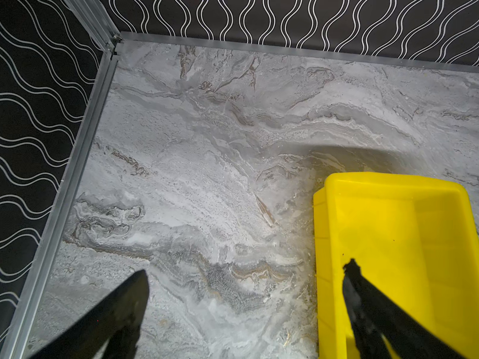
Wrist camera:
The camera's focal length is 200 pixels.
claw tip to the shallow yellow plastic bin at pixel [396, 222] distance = 31.7 centimetres
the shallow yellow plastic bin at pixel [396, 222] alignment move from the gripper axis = right by 23.0 centimetres and down by 11.8 centimetres
